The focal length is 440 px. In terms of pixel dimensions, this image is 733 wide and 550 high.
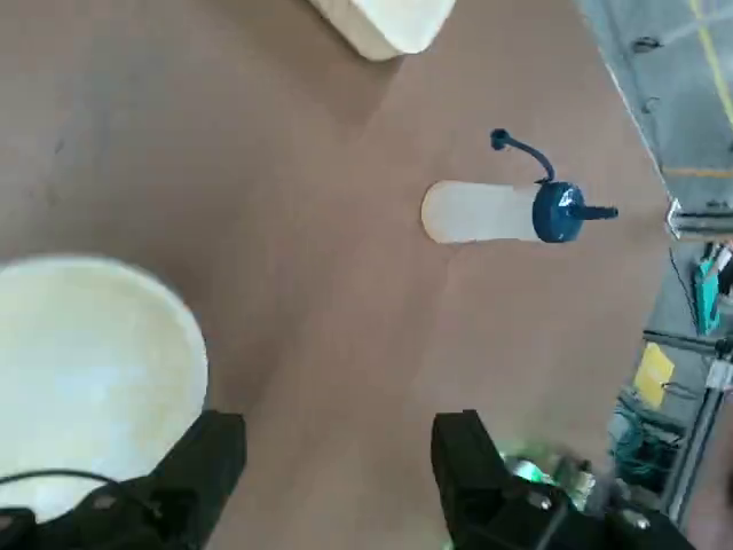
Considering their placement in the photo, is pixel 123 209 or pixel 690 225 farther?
pixel 690 225

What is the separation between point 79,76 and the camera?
0.993 feet

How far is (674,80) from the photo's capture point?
7.677 ft

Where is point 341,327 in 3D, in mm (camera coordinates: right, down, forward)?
(-29, 48, 451)

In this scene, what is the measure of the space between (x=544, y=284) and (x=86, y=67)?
1.913 feet

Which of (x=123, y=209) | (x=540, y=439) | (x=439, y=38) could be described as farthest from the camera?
(x=540, y=439)

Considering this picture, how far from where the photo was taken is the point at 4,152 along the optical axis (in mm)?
285

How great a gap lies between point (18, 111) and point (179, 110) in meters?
0.100

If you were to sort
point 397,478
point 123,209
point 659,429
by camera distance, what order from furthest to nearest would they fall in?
point 659,429
point 397,478
point 123,209

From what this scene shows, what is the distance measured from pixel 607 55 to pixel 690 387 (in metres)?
2.253

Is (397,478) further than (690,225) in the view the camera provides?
No

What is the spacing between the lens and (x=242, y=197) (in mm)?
377

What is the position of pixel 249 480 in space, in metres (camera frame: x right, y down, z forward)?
(-0.114, 0.189, 0.414)

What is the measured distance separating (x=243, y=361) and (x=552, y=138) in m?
0.501

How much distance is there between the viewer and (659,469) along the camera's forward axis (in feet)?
7.210

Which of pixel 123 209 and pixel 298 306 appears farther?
pixel 298 306

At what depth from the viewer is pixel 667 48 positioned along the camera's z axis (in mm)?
2258

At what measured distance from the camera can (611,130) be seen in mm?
691

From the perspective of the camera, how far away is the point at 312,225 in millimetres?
418

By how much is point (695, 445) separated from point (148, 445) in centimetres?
136.2

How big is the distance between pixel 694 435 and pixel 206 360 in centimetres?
135.2

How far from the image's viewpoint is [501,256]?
57.9 cm

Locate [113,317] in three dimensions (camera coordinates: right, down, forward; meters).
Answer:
(-0.189, 0.028, 0.325)
